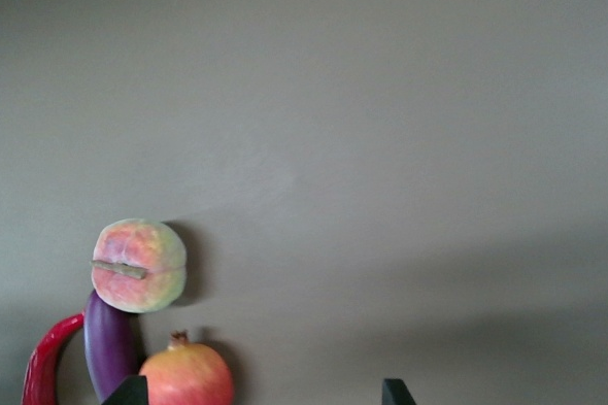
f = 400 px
<question>On which side should I place a label so it sits over the fruit at (x=140, y=256), left or right?</question>
<answer>Left.</answer>
<question>A person stands in front of the camera, facing it. Which of their hands, right or left, is farther from the fruit at (x=140, y=256)?</question>
<answer>Left.</answer>
